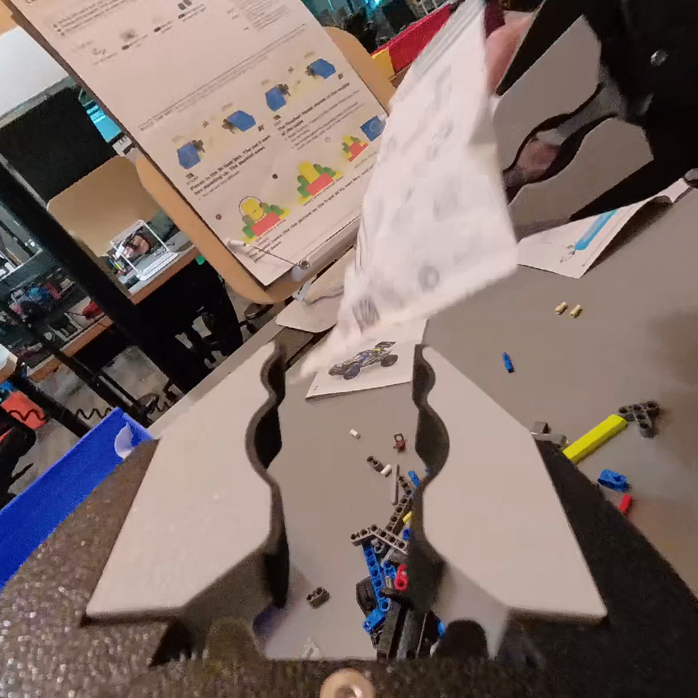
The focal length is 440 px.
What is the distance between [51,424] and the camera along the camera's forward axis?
340.4 centimetres

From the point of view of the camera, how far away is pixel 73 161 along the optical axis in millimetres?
1554

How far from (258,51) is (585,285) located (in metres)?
0.479

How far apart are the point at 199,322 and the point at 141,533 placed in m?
2.902

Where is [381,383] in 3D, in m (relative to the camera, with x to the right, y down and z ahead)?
(0.035, 0.039, 0.460)

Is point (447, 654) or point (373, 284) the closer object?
point (447, 654)

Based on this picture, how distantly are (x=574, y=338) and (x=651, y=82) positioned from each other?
22.6cm

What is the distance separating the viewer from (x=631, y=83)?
0.637 ft

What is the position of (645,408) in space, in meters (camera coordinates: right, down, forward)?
(0.192, 0.041, 0.283)

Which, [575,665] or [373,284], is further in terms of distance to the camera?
[373,284]

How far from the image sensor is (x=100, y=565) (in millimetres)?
65

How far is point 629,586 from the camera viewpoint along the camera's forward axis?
62 millimetres

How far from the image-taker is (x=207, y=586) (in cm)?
6.2

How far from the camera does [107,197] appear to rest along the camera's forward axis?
1641mm

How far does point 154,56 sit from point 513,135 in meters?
0.535

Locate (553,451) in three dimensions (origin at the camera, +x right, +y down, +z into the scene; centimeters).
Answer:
(4.3, 2.2, 9.0)

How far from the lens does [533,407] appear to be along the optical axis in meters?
0.340

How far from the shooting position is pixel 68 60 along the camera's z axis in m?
0.537

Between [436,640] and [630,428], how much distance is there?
0.183 metres

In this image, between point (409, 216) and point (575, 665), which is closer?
point (575, 665)

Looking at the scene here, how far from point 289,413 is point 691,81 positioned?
16.52 inches
